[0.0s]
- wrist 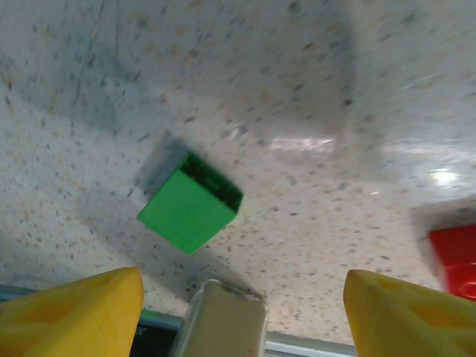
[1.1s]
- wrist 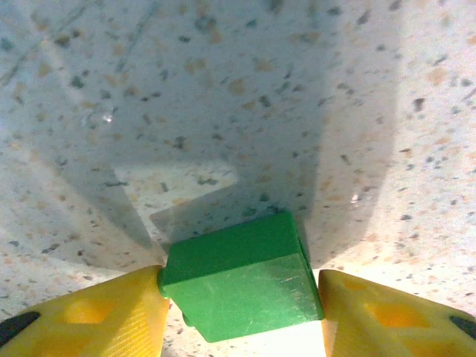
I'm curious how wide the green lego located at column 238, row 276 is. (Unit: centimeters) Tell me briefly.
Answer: The green lego located at column 238, row 276 is roughly 4 cm across.
